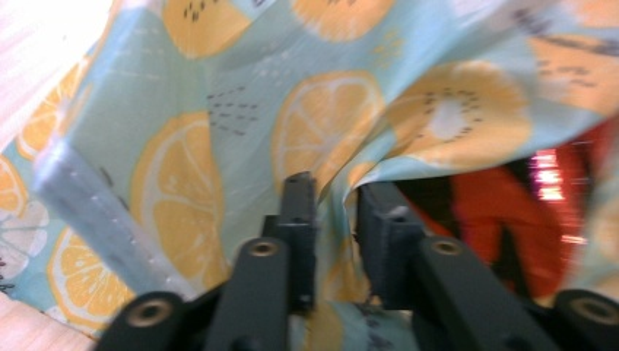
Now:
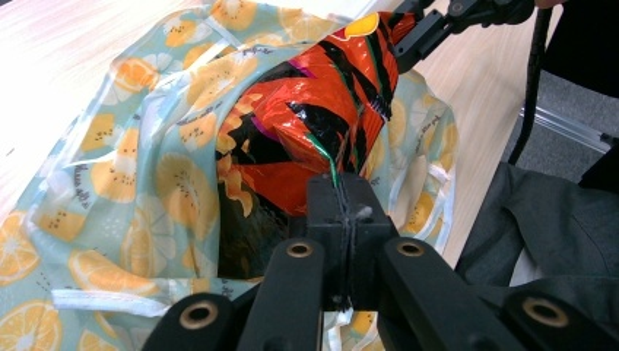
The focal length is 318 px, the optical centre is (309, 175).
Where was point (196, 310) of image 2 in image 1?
on the gripper
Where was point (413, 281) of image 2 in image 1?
on the gripper
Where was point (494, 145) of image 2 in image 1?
out of view
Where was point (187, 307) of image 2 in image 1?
on the gripper
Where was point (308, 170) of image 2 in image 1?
moved
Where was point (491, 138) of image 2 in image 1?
out of view
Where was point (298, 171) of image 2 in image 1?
moved
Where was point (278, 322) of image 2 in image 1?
on the gripper
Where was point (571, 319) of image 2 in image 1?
on the gripper
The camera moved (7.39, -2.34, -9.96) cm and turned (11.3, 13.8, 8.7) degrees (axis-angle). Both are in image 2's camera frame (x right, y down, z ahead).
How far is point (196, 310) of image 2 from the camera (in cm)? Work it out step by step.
In image 1: it moves with the camera, so can't triangulate
Estimated depth ≈ 5.8 cm
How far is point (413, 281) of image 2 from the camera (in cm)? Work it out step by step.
In image 1: it moves with the camera, so can't triangulate
Estimated depth ≈ 6.1 cm
